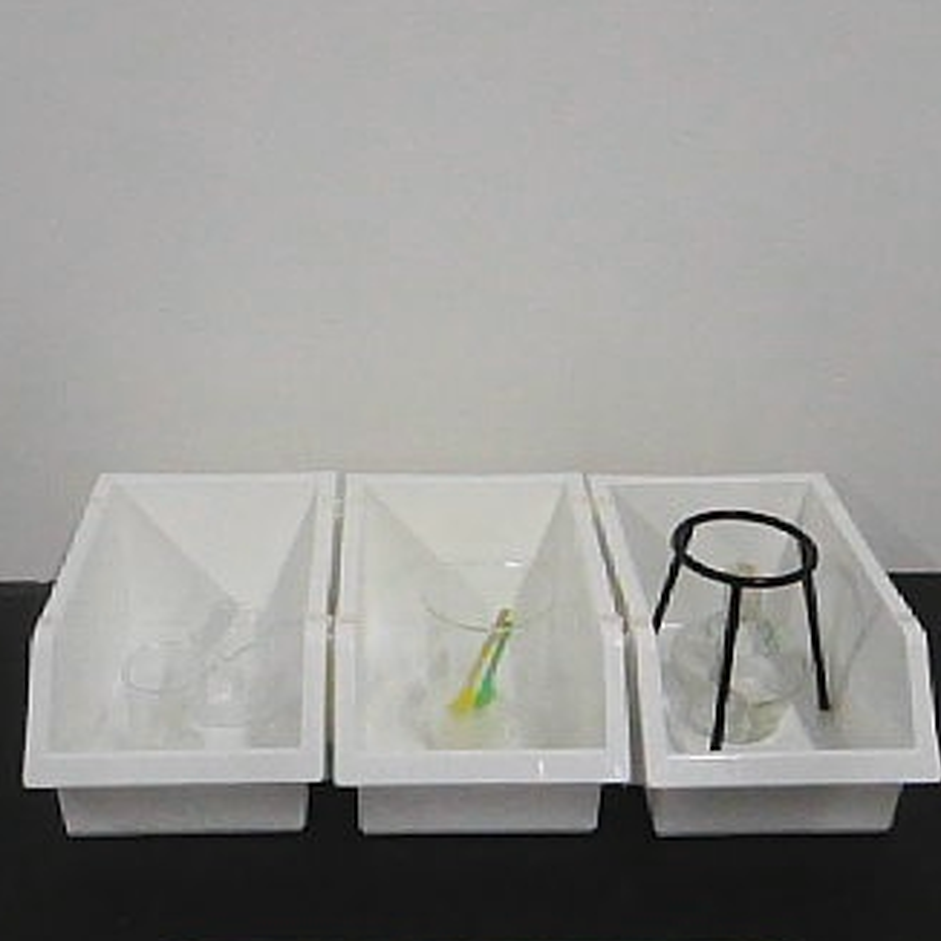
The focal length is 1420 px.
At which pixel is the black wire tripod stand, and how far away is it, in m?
(679, 541), 0.921 m
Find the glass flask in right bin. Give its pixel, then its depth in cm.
(760, 699), 86.3 cm
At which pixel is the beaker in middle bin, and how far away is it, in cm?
(480, 622), 93.8 cm
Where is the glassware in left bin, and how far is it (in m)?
(203, 691), 0.876 m
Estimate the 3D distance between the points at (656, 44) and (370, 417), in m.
0.30
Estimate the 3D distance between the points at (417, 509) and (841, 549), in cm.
26.5
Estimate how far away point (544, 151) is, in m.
0.89
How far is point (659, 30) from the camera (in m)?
0.87
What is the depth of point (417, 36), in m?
0.86
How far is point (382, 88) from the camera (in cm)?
87.8
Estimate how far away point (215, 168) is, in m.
0.90
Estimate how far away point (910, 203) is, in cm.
92.1
